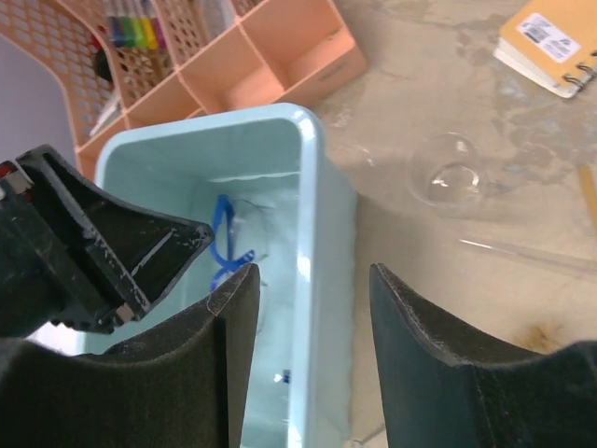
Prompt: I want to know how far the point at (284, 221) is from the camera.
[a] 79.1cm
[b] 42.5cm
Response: [b]

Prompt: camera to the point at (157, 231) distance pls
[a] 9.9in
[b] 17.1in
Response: [a]

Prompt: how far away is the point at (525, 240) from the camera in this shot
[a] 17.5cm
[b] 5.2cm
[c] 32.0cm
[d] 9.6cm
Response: [c]

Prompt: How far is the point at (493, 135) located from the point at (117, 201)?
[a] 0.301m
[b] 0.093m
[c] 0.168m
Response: [a]

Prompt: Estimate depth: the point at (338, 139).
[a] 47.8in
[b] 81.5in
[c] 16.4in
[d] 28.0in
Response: [c]

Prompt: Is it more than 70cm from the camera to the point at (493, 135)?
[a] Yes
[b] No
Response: [b]

